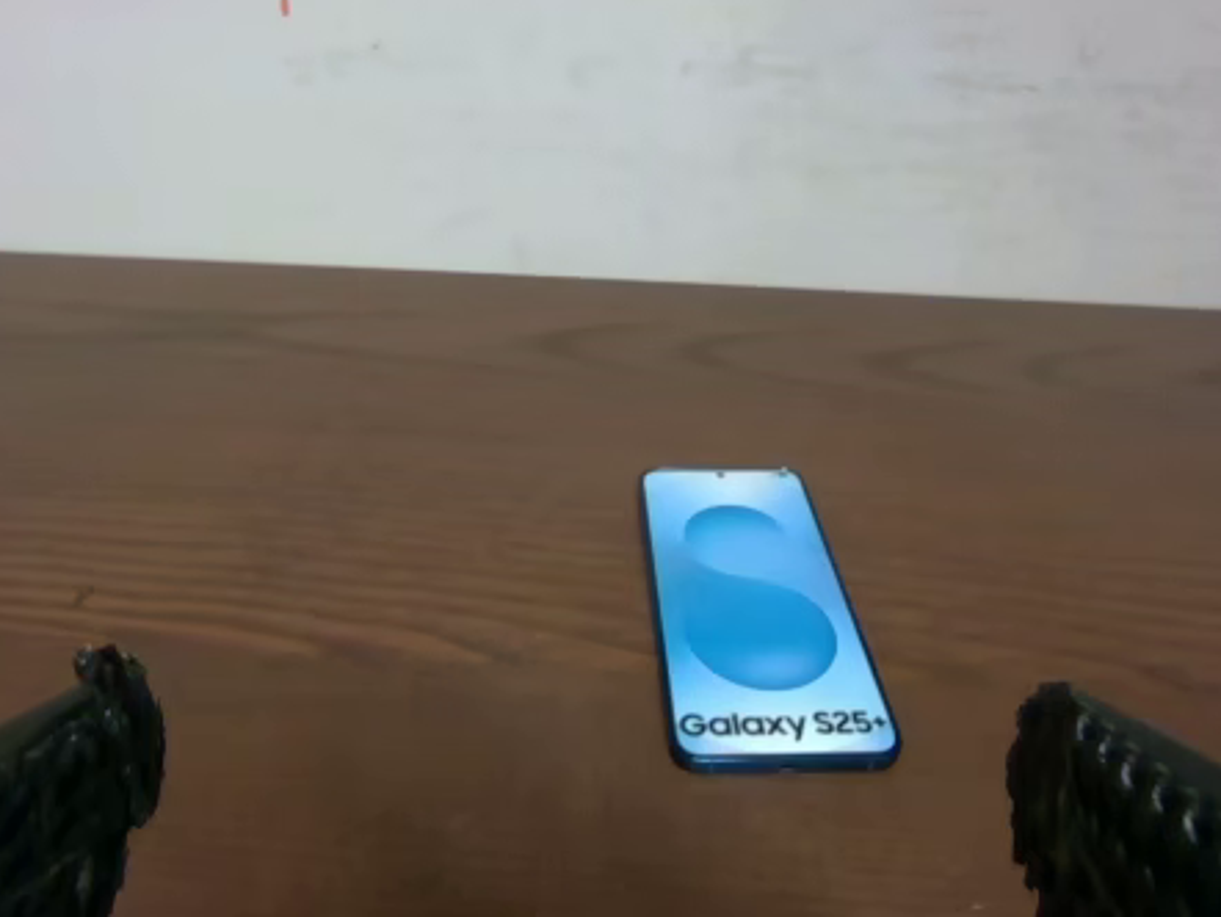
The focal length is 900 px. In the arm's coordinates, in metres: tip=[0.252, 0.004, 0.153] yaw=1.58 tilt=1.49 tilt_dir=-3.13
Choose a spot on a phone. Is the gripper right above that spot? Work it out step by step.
Phone: pixel (774, 691)
Spot straight below the gripper: below the picture
Error right in the picture ≈ 0.069 m
Error up in the picture ≈ 0.148 m
Picture right, in the arm's axes = (cos(yaw), sin(yaw)) = (cos(1.58), sin(1.58)) = (-0.009, 1.000)
Picture up, in the arm's axes = (-sin(yaw), cos(yaw)) = (-1.000, -0.009)
Move = error right * picture right + error up * picture up = 0.069 * (-0.009, 1.000) + 0.148 * (-1.000, -0.009) = (-0.149, 0.068) m
Target = tip + move = (0.252, 0.004) + (-0.149, 0.068) = (0.103, 0.072) m
Length of the move = sqrt((-0.149)^2 + 0.068^2) = 0.164 m
Lined up (within 0.02 m)? 0.164 >= 0.02, so no
